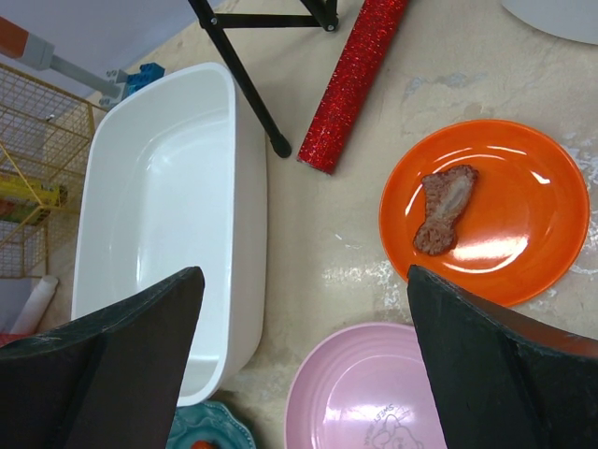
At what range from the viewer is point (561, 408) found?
0.198ft

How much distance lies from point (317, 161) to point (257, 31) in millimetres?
241

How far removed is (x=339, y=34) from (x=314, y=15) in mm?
38

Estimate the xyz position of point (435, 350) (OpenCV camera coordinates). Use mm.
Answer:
(41, 38, 116)

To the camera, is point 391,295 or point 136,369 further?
point 391,295

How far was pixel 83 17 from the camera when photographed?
0.579 meters

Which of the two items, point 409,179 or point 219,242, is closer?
point 409,179

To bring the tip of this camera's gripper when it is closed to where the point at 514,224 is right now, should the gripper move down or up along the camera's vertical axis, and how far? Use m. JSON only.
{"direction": "up", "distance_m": 0.022}

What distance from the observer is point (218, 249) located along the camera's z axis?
451 mm

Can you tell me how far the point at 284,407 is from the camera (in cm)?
37.0

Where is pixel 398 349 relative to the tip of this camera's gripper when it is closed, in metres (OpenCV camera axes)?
(0.080, 0.083, 0.162)

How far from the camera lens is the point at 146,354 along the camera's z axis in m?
0.098

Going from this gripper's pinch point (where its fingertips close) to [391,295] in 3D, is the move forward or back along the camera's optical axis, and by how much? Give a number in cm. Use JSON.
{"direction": "forward", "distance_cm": 18.0}

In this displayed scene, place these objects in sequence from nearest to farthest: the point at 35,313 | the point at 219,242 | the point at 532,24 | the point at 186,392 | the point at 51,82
the point at 532,24 → the point at 186,392 → the point at 219,242 → the point at 35,313 → the point at 51,82

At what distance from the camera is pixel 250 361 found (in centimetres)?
40.2

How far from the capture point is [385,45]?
0.346 meters

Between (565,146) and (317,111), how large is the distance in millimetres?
213

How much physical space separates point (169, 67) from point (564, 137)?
539 mm

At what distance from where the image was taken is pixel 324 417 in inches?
13.38

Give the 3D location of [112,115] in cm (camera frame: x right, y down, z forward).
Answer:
(-26.1, -15.4, 49.1)

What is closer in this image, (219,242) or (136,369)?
(136,369)

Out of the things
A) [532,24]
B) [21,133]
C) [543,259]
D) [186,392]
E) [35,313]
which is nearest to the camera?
[543,259]

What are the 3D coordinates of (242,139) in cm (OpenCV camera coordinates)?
(-6.3, -8.9, 36.2)

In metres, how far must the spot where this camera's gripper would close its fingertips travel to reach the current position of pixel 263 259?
0.241

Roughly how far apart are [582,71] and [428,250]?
17.7 cm

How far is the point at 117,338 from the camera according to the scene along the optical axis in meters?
0.084

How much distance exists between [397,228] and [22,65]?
757 millimetres
